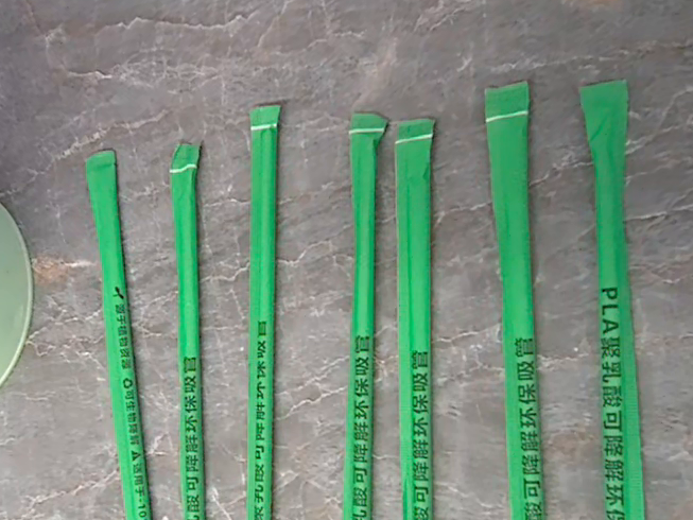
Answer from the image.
Query: Tell me the distance between point 39,70 and the counter @ 472,484. In centimeters, please. Digits only.
Result: 25.5
Query: Tell me the distance between point 115,84 and point 408,0. In centimeters, please. Digits only.
Result: 12.8
Query: Tell me the distance between point 116,272 and point 524,151. In centimeters, please. Digits only.
Result: 16.7
